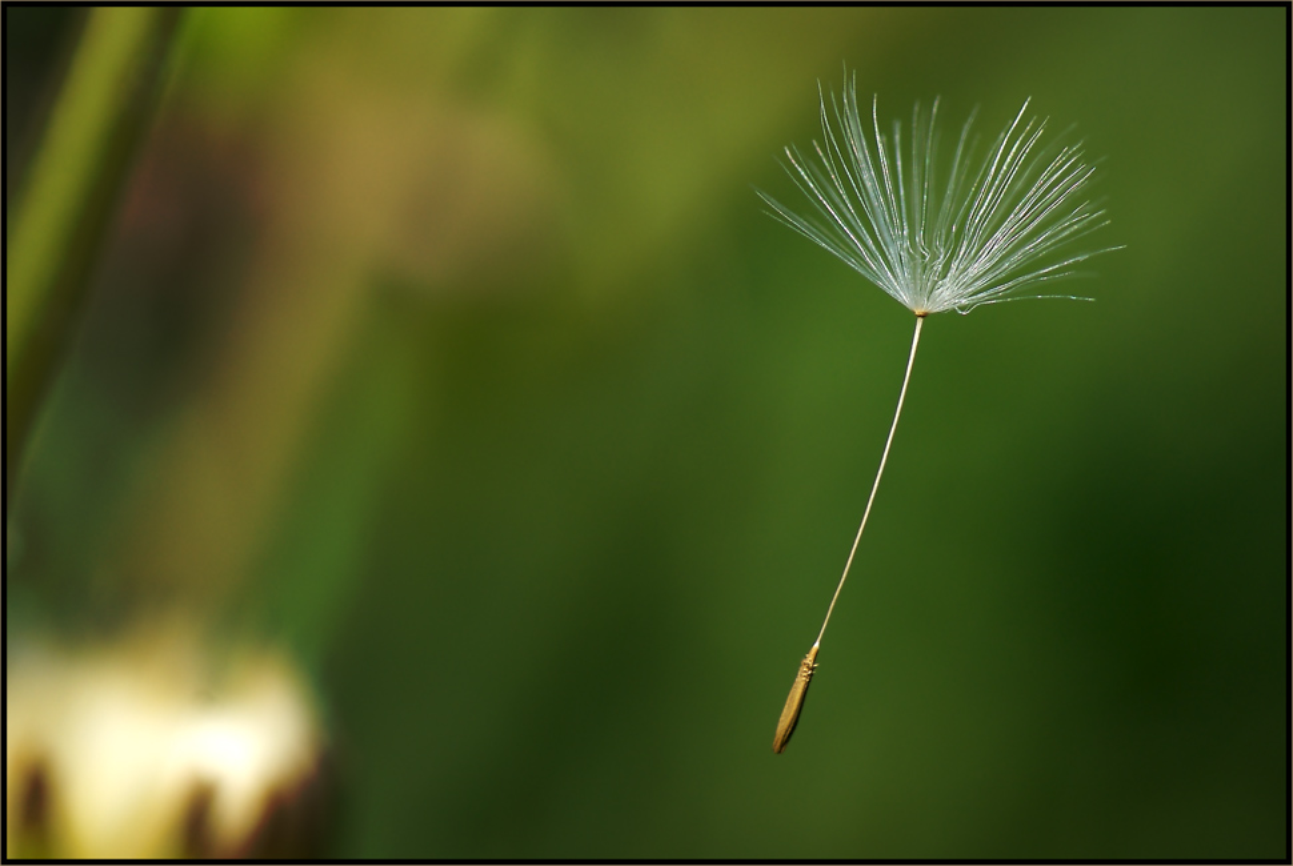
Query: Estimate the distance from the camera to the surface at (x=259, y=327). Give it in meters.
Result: 0.049
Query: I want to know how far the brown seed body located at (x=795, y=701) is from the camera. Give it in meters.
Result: 0.036
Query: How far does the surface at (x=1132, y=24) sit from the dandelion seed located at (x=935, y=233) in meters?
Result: 0.020
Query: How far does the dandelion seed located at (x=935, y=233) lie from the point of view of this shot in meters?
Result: 0.040
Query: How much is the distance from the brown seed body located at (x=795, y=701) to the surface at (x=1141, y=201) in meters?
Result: 0.030
